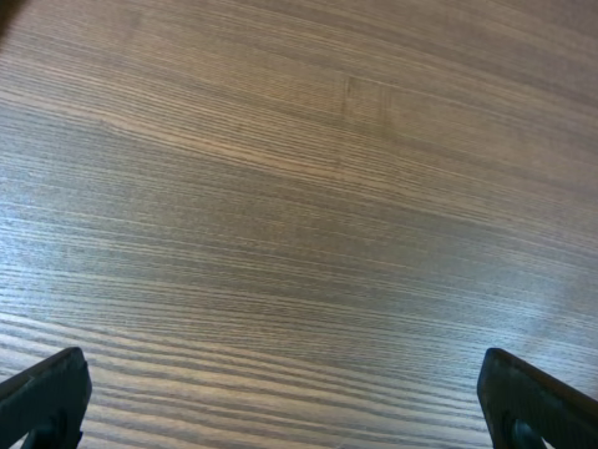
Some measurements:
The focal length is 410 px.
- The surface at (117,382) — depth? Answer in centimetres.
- It's roughly 21.7 cm from the lens.
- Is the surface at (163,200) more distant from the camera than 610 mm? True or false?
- false
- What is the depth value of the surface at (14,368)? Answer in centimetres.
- Around 20.5 cm.
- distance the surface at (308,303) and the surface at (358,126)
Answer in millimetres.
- Around 142 mm, point to point.
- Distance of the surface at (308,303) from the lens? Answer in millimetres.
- I'd estimate 261 mm.
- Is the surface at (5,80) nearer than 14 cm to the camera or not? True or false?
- false
